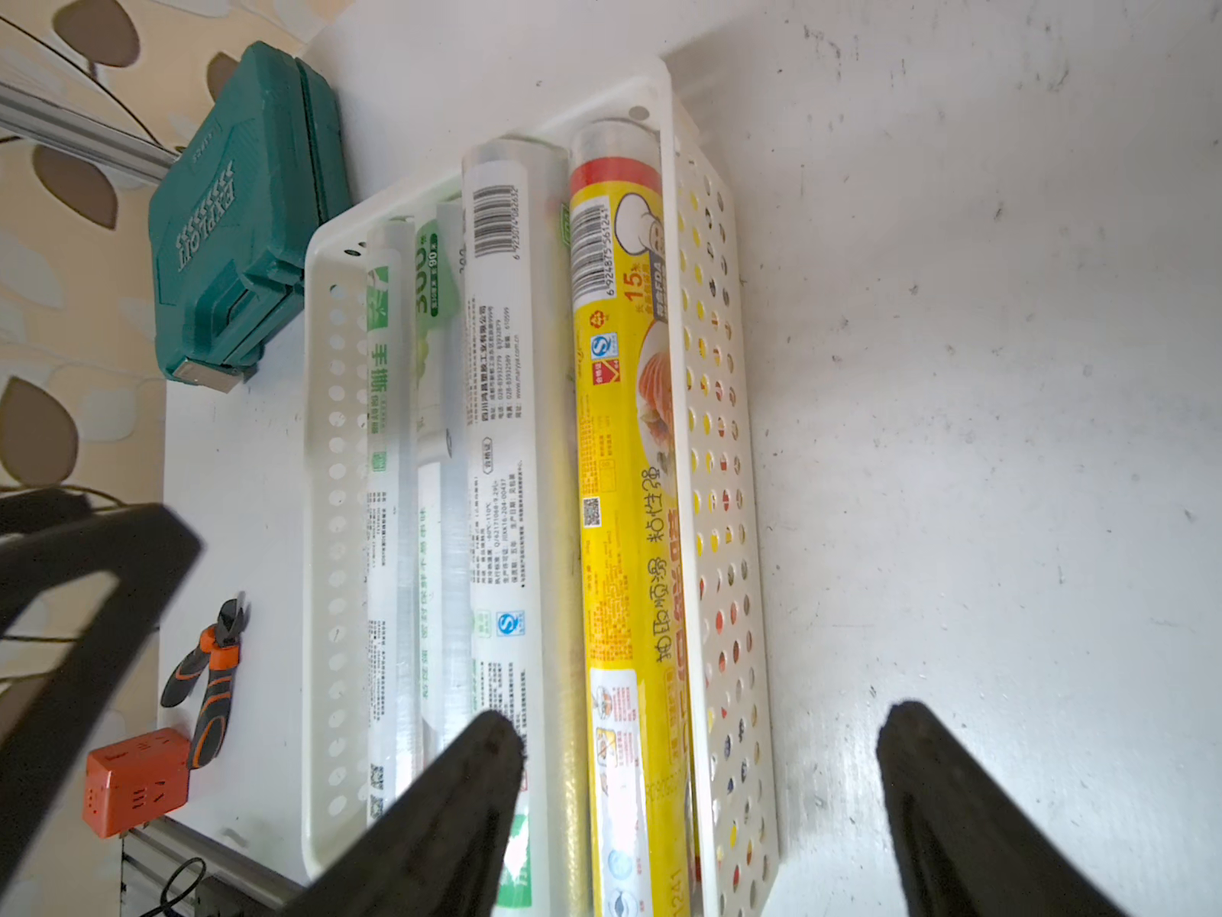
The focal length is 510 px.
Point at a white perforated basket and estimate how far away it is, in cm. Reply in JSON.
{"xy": [726, 679], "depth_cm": 19.7}
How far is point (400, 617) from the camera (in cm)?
26.0
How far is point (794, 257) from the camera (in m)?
0.246
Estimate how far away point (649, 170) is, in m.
0.213
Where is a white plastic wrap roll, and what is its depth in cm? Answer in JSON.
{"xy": [528, 651], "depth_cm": 20.3}
